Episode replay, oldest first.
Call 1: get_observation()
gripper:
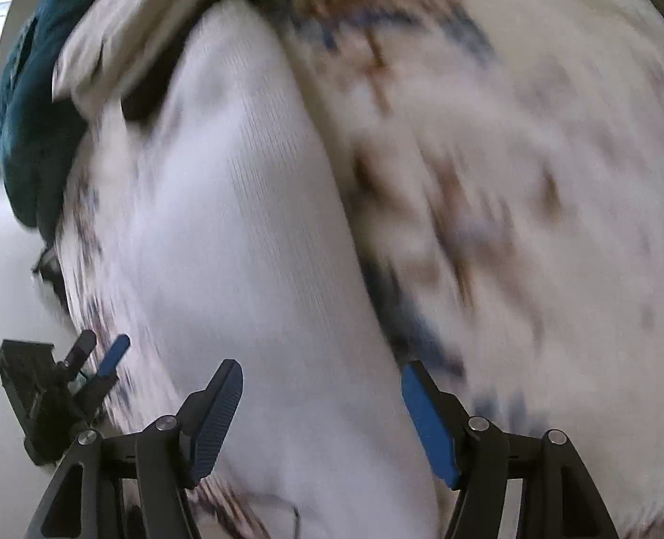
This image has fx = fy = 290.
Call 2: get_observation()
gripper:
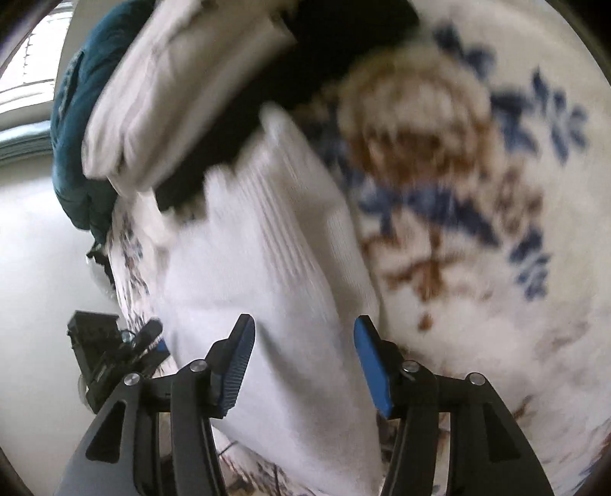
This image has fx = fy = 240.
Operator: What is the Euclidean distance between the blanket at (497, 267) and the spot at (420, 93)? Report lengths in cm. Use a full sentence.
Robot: From the blanket at (497, 267) to the spot at (420, 93) it is 14.2 centimeters.
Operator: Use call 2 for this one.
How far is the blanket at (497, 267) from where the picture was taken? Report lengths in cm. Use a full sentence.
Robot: From the lens, the blanket at (497, 267) is about 12.4 centimeters away.
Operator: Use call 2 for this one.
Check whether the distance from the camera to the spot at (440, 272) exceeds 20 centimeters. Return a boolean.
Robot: False
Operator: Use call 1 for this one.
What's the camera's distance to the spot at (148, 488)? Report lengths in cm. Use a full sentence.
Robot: The camera's distance to the spot at (148, 488) comes out to 4.2 centimeters.
